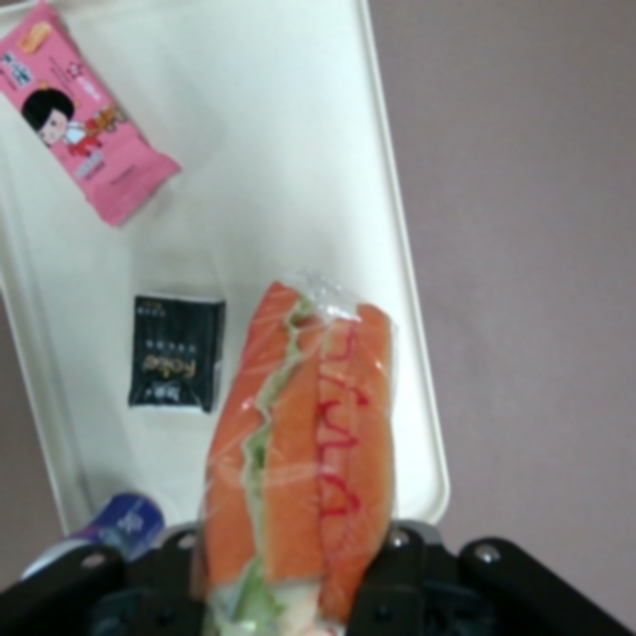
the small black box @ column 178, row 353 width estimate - 5.4 cm.
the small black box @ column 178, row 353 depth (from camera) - 31.4 cm.
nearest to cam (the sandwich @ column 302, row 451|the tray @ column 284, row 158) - The sandwich.
